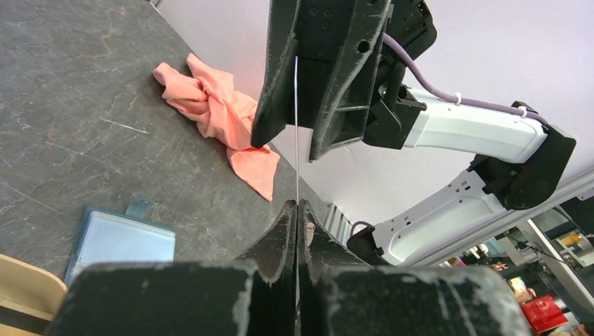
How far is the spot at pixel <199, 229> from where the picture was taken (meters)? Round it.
0.44

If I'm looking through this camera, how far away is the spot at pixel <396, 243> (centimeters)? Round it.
50

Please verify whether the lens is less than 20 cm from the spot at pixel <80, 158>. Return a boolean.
false

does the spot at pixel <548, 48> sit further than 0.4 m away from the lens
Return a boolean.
true

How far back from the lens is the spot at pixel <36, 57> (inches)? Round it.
16

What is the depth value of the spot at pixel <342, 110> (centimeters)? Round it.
20

